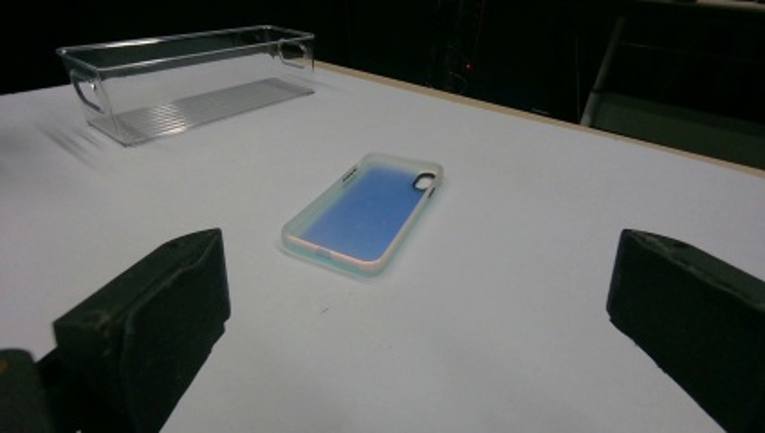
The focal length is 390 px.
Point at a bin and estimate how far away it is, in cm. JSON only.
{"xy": [184, 76], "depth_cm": 39.2}
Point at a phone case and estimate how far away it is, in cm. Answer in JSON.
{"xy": [365, 215], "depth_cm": 29.2}
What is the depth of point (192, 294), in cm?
7.2
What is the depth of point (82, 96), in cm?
37.8
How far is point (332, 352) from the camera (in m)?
0.192
